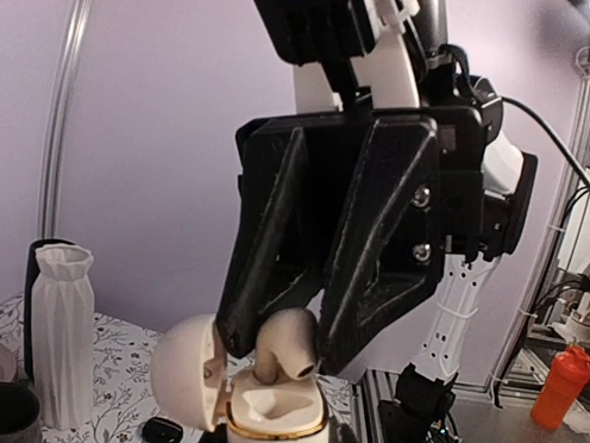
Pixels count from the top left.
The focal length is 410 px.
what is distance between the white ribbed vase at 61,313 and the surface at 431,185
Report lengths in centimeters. 42.2 cm
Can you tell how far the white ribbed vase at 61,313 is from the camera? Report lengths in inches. 15.5 in
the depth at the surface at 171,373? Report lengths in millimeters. 72 mm
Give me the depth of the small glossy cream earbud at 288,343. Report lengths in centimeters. 9.1 cm
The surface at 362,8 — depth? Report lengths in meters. 0.110 m
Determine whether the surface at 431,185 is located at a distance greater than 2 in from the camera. yes
